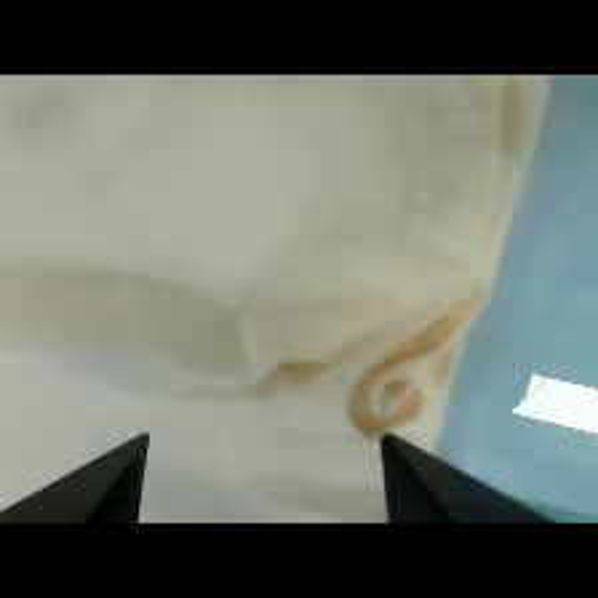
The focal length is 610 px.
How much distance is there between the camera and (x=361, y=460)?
24.6cm

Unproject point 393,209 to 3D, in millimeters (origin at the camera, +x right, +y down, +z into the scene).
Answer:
(39, -36, 177)

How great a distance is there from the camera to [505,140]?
0.157m

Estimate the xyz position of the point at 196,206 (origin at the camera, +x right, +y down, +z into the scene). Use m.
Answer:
(-0.021, -0.041, 0.198)

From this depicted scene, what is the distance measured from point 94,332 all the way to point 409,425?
0.130 metres

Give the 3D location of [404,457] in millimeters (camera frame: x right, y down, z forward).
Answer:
(41, 36, 174)

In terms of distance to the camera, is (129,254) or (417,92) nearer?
(417,92)

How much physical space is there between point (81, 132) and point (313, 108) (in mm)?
77

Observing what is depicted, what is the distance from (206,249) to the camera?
0.207m

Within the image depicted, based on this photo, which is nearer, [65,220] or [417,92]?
[417,92]

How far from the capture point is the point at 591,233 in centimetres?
16.4

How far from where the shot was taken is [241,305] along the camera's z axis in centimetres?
21.7

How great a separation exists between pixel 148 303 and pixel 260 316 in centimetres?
4.5

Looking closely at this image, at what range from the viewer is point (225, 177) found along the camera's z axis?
0.188 m

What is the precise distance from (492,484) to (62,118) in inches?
7.83

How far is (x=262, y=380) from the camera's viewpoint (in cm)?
23.6

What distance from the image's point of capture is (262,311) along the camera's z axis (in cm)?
21.5

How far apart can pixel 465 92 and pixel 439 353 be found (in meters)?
0.084

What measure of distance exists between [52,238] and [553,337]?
17.5 centimetres

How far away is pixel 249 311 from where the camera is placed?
217 mm
